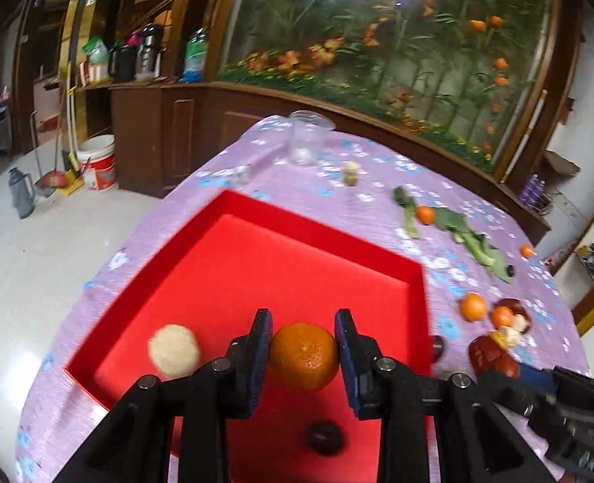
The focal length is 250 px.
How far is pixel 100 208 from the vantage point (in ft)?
4.03

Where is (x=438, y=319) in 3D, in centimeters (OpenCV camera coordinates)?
(15.6, 8.5, 23.6)

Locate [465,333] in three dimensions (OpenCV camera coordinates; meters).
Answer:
(0.191, 0.104, 0.226)

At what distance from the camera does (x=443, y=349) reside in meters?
0.19

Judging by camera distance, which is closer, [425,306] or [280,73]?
[425,306]

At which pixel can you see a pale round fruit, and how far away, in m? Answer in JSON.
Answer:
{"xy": [174, 350], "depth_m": 0.128}

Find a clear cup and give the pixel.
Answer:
[305,142]

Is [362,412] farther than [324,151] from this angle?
No

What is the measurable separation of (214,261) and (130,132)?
1449 millimetres

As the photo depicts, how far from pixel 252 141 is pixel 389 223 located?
0.29 metres

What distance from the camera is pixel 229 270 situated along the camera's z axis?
22.3 centimetres

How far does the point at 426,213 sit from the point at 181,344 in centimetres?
39.4

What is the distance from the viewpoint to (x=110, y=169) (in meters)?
1.29

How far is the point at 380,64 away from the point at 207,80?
0.92 m

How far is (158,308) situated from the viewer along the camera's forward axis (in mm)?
174

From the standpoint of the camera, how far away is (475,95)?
98.8 centimetres

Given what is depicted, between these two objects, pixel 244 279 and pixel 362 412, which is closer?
pixel 362 412

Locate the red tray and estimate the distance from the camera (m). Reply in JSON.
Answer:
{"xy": [263, 237], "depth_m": 0.267}

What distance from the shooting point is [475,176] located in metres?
1.19

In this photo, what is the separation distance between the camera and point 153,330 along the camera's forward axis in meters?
0.16

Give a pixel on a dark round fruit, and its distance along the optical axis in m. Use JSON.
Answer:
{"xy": [324, 437], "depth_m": 0.115}
